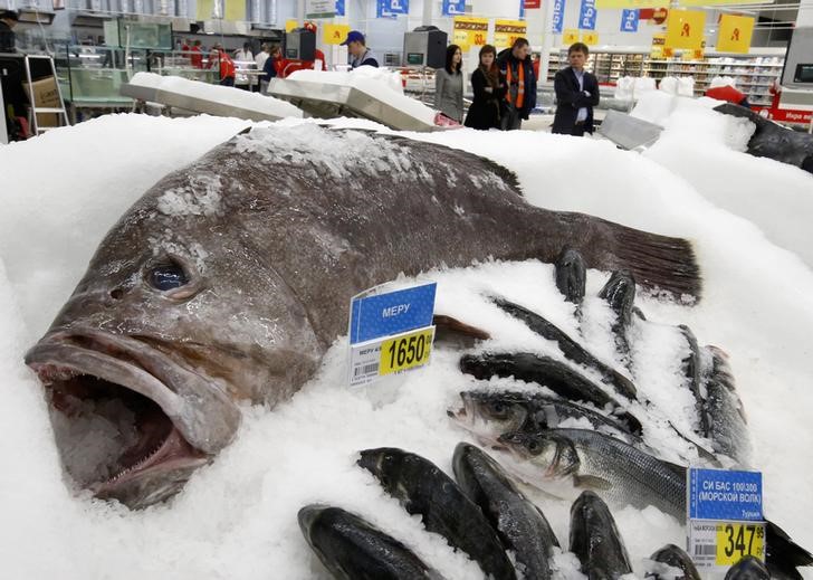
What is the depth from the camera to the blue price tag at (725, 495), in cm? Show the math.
Opposite edges: (687, 493), (762, 496)
Real size parallel to the image plane ≈ 14.2 cm
Apparent size = √((762 − 687)² + (496 − 493)²) = 75 px
Focal length ≈ 640 px
Distance = focal length × real size ÷ apparent size = 640 × 14.2 ÷ 75 = 121.2 cm
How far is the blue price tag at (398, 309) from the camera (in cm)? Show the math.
Opposite edges: (349, 321), (434, 301)
Real size parallel to the image plane ≈ 19.4 cm
Apparent size = √((434 − 349)² + (321 − 301)²) = 87 px
Distance = focal length × real size ÷ apparent size = 640 × 19.4 ÷ 87 = 142.7 cm
